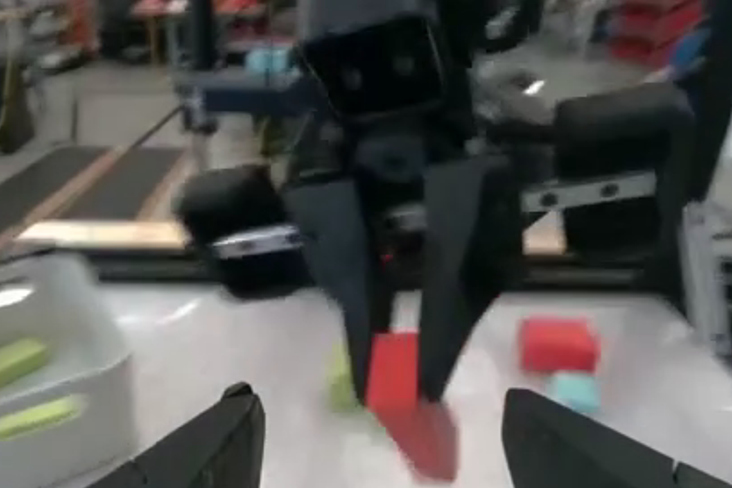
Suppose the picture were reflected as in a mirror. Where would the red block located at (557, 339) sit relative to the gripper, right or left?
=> left
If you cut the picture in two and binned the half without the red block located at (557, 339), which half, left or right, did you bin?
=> left
